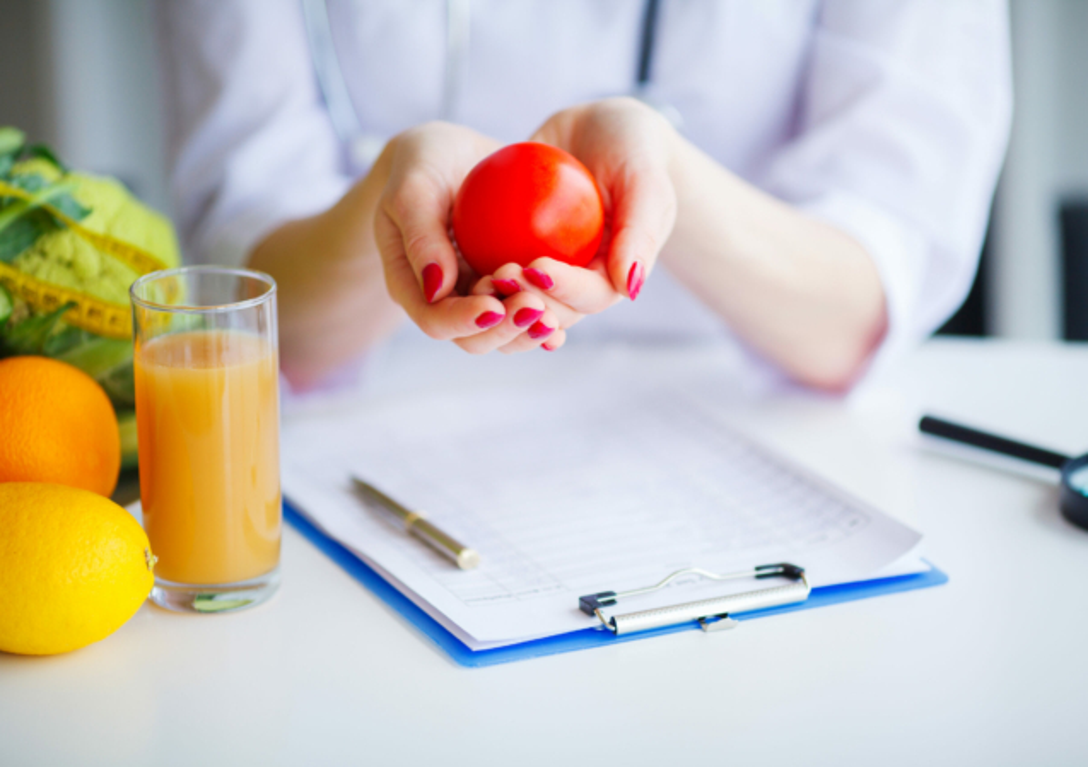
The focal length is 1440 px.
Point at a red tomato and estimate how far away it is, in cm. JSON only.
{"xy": [528, 209], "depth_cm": 59.4}
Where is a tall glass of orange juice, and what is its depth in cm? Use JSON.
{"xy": [210, 434], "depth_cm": 56.3}
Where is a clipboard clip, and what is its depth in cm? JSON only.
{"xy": [702, 607], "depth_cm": 57.7}
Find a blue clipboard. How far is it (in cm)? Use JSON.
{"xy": [576, 636], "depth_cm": 57.0}
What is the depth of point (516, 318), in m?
0.57
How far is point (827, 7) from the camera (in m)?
0.87
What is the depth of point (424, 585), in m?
0.60
